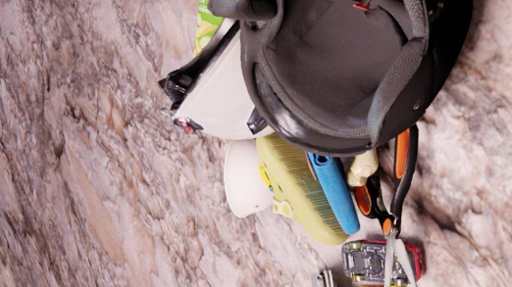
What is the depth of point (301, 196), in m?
1.14
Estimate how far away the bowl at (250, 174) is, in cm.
126.1
